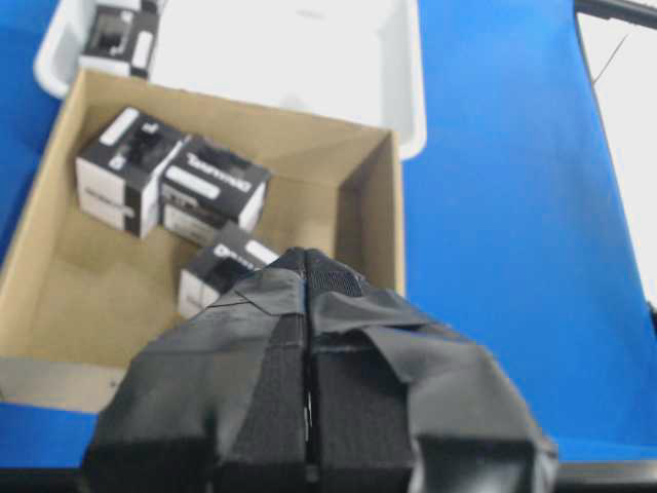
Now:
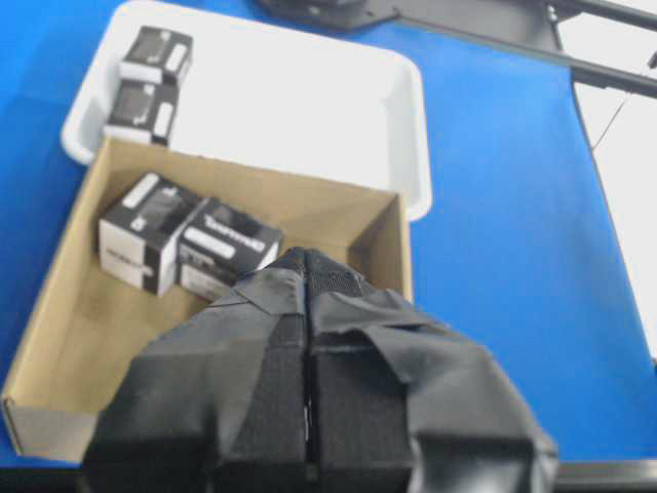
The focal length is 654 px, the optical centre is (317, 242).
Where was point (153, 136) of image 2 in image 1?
[132, 67]
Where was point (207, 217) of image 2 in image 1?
[190, 155]
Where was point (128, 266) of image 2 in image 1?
[109, 207]
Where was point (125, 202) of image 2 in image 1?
[103, 140]
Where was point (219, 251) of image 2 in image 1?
[202, 191]
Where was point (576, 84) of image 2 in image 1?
[579, 15]
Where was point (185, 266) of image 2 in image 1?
[168, 207]
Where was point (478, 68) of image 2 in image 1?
out of view
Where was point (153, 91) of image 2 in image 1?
[131, 19]
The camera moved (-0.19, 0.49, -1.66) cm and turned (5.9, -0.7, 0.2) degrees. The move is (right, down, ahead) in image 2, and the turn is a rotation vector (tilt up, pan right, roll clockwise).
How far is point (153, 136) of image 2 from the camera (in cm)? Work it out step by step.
In image 1: (132, 67)
Lens distortion: small
Without the rotation = (132, 67) rotated by (-5.9, 0.7, -0.2) degrees = (144, 139)
Parallax in x = 144 - 153 = -9 px, too small to triangulate
Depth ≈ 45.5 cm
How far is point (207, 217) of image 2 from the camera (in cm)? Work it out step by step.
In image 1: (190, 155)
Lens distortion: small
Without the rotation = (190, 155) rotated by (-5.9, 0.7, -0.2) degrees = (199, 223)
Parallax in x = 199 - 207 = -8 px, too small to triangulate
Depth ≈ 42.2 cm
